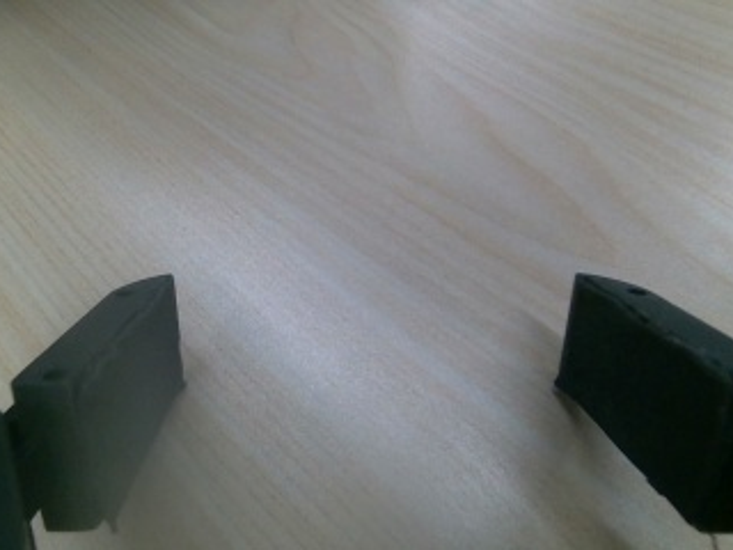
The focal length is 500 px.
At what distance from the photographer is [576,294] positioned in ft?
0.289

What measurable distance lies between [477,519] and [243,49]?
0.462 ft

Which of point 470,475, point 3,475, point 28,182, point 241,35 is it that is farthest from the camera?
point 241,35

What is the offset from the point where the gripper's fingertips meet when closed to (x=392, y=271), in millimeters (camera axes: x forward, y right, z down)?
(4, 6, -7)

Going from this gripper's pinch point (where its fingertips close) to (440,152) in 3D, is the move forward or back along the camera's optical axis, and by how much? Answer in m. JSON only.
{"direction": "forward", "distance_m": 0.021}

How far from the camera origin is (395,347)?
0.108m

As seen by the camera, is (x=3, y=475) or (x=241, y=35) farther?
(x=241, y=35)

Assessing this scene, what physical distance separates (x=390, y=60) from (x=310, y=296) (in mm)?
82

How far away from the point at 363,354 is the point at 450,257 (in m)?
0.032

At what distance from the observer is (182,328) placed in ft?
0.351

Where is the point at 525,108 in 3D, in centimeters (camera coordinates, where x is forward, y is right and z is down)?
(14.4, 4.5, -4.7)

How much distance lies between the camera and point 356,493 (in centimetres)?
9.4

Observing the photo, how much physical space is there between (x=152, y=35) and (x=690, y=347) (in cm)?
16.3

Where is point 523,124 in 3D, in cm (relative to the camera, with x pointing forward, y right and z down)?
(14.0, 4.3, -4.1)

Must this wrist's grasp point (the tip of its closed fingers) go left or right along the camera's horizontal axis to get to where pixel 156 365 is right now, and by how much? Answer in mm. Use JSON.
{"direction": "left", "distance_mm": 34}

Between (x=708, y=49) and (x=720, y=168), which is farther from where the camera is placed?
(x=708, y=49)

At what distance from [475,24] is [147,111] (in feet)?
0.345

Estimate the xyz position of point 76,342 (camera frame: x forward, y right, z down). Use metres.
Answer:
(0.064, -0.039, 0.009)

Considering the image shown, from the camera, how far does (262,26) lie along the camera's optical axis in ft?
0.512

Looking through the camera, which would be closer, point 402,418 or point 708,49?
point 402,418

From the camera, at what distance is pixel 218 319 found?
108 millimetres

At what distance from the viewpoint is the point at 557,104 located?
145mm

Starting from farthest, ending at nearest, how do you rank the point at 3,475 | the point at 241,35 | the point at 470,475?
the point at 241,35 → the point at 470,475 → the point at 3,475

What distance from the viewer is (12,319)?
0.105 metres

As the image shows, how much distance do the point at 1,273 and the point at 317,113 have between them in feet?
0.295

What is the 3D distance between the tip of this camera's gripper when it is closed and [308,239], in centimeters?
2.1

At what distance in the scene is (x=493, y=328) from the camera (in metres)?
0.111
